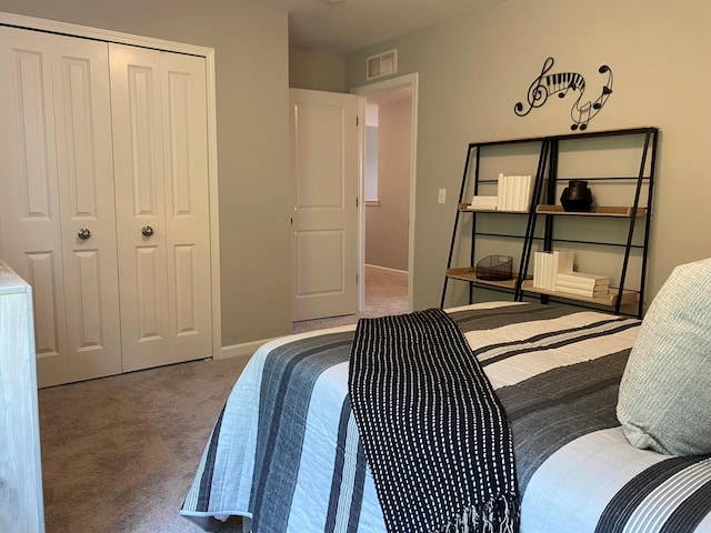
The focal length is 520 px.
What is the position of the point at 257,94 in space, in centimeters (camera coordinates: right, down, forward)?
(-68, -118, 361)

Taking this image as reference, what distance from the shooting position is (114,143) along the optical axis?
10.3ft

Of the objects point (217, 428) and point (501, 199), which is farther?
point (501, 199)

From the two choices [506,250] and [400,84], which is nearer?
[506,250]

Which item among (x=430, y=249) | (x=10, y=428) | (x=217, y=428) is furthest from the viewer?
(x=430, y=249)

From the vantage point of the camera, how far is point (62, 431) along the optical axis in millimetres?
2498

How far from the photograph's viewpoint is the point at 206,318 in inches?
141

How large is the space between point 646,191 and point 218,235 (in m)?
2.60

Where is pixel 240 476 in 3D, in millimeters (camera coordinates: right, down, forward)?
(-360, 660, 1642)

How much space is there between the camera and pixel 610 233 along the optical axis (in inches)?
116

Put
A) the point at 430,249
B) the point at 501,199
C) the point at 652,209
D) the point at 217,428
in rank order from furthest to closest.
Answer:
the point at 430,249, the point at 501,199, the point at 652,209, the point at 217,428

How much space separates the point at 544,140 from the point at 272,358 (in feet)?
7.63

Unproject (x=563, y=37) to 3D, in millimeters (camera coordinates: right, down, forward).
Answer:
(1236, -1361, 3109)

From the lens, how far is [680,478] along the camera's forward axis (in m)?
0.87

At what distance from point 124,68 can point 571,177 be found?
2737 mm

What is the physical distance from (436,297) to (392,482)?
9.96 feet

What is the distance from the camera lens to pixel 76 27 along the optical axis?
293 cm

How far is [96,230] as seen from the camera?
3.12 m

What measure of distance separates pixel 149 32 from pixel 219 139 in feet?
2.41

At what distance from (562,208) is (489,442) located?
230cm

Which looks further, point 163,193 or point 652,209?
point 163,193

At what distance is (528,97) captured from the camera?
11.0 feet

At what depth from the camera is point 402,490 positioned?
1069 millimetres
